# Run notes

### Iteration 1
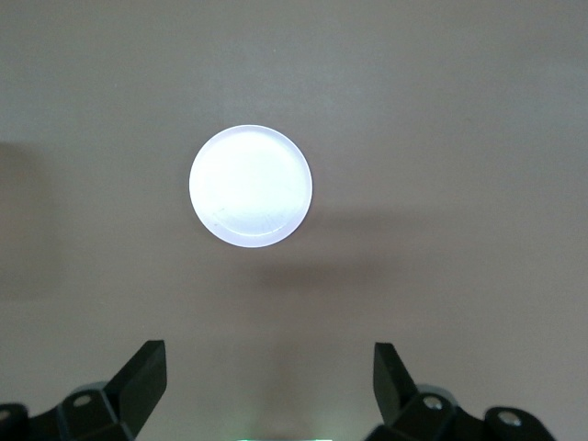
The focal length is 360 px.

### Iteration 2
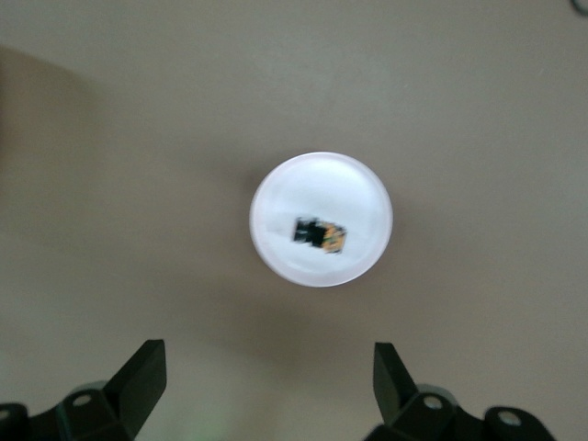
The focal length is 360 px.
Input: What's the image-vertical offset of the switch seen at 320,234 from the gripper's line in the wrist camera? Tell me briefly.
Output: Roughly 7 millimeters up.
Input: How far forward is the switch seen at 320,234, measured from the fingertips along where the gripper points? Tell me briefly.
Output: I'd say 309 millimeters.
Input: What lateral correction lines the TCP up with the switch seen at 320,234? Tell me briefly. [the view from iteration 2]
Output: Looks like 46 millimeters right.
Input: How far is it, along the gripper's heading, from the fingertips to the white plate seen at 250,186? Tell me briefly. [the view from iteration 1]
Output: Close to 397 millimeters.
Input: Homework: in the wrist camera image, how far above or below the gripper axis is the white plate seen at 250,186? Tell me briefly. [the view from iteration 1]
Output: 68 millimeters up.
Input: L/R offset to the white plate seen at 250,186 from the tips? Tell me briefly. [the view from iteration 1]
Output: Probably 56 millimeters left.
